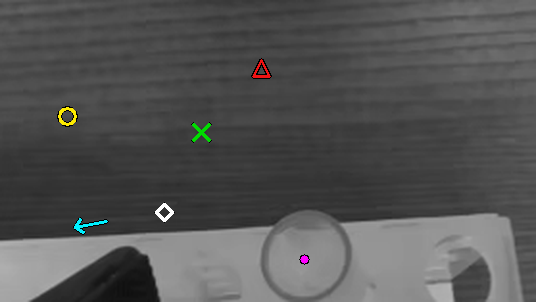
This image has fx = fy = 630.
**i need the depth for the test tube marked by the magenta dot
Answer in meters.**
0.155 m

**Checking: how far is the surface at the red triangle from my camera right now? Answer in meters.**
0.278 m

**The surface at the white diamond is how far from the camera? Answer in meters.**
0.257 m

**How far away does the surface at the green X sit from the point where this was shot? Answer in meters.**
0.269 m

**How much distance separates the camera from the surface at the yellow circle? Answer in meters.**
0.275 m

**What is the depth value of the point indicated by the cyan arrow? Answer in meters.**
0.257 m

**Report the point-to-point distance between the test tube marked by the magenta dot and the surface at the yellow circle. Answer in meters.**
0.154 m

